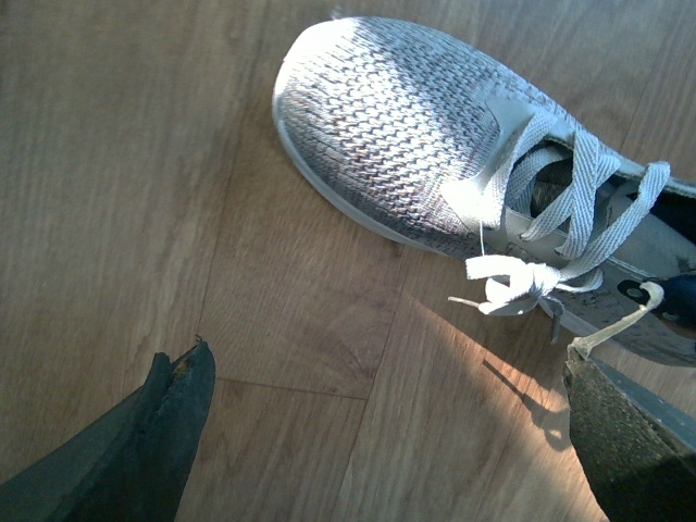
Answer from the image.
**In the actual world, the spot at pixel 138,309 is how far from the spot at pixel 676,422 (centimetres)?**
That's roughly 22.5 cm.

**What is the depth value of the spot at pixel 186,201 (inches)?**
Maybe 8.6 in.

